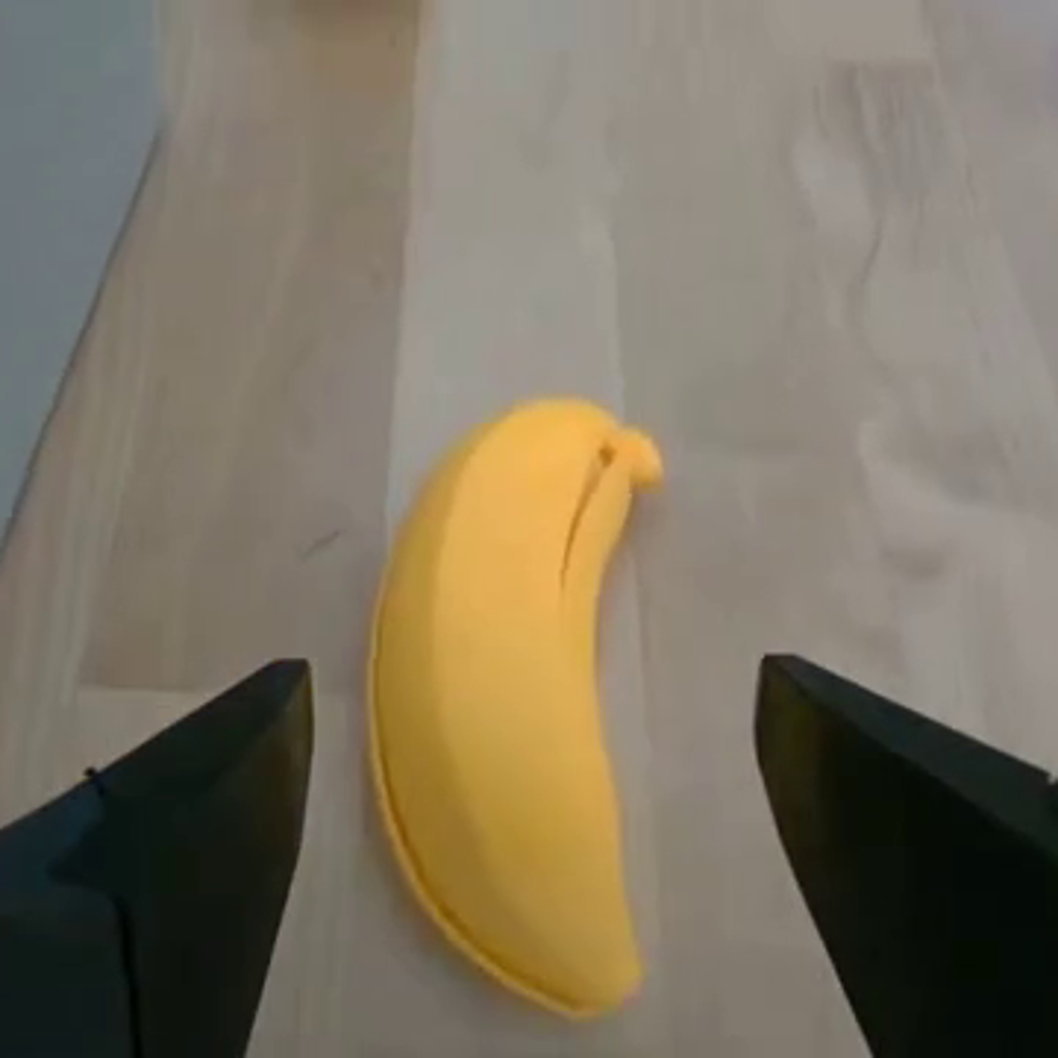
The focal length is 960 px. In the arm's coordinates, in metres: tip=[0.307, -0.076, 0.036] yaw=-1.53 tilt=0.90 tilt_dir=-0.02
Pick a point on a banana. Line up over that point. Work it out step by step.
Banana: at (506, 706)
Where the gripper would land: (510, 745)
Error right in the picture ≈ 0.000 m
Error up in the picture ≈ 0.005 m
Picture right, in the arm's axes = (cos(yaw), sin(yaw)) = (cos(-1.53), sin(-1.53)) = (0.041, -0.999)
Picture up, in the arm's axes = (-sin(yaw), cos(yaw)) = (0.999, 0.041)
Move = error right · picture right + error up · picture up = 0.000 · (0.041, -0.999) + 0.005 · (0.999, 0.041) = (0.005, 0.000) m
Target = tip + move = (0.307, -0.076) + (0.005, 0.000) = (0.312, -0.076) m
Distance to move = √(0.005² + 0.000²) = 0.005 m
Already lined up (within 0.02 m)? 0.005 < 0.02, so yes
